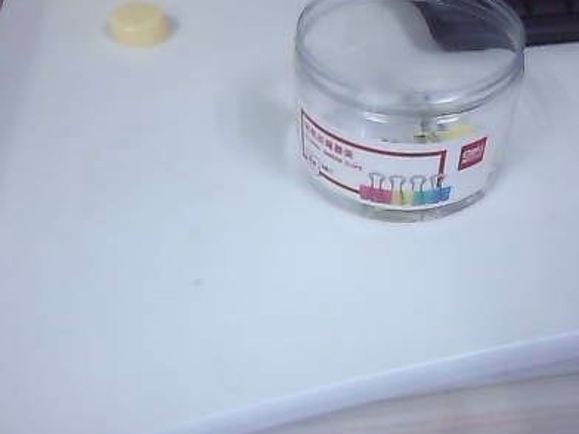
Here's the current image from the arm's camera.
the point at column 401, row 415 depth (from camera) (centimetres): 29.7
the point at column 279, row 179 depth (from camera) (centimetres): 32.7
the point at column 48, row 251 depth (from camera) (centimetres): 30.0
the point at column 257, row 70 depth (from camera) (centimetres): 39.5
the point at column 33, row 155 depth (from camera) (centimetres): 34.8
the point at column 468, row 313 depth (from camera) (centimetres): 26.4
